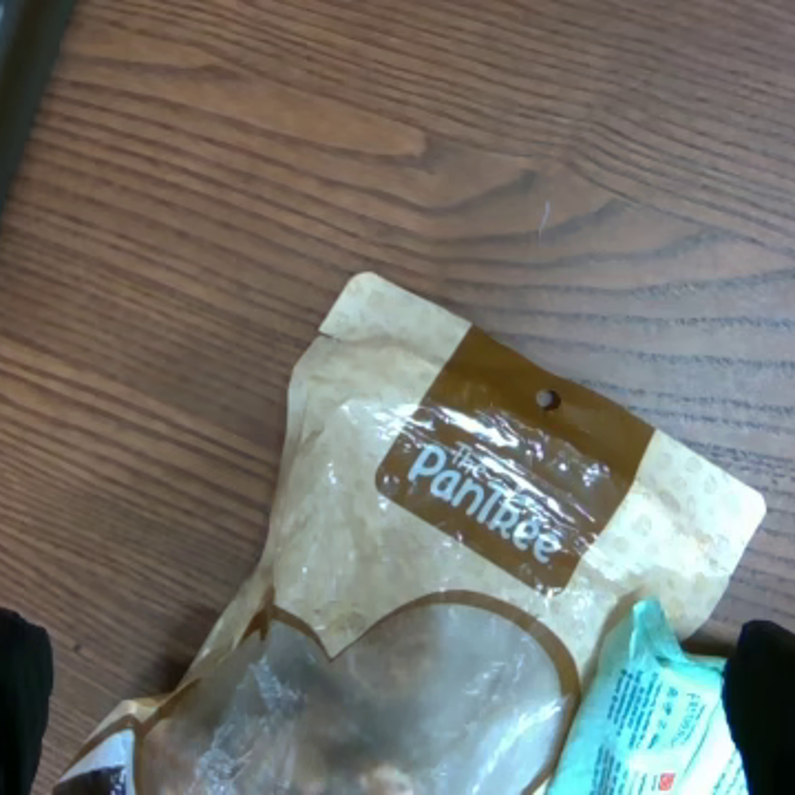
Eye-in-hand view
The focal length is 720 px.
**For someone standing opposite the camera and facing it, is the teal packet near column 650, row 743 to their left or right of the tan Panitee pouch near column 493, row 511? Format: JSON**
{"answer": "left"}

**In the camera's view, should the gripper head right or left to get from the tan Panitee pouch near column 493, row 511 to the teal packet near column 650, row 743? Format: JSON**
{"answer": "right"}

